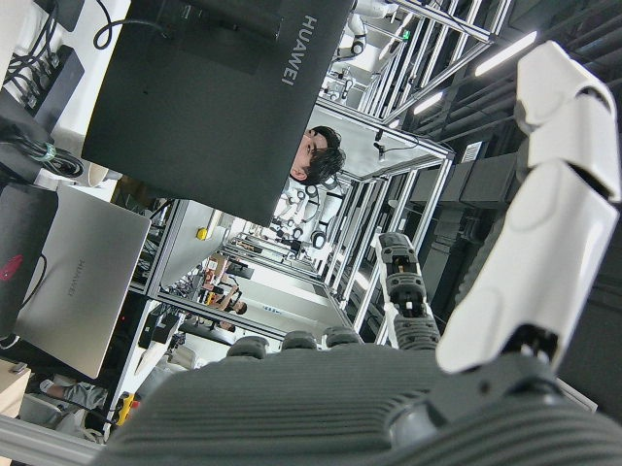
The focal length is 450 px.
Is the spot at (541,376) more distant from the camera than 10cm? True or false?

false

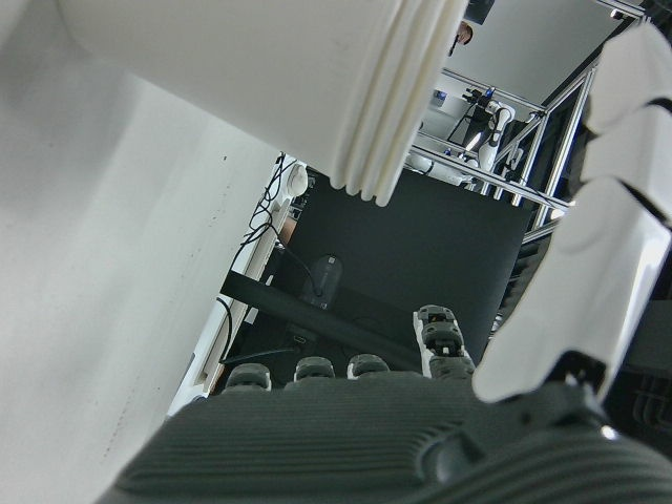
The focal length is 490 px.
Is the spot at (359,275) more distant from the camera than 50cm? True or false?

true

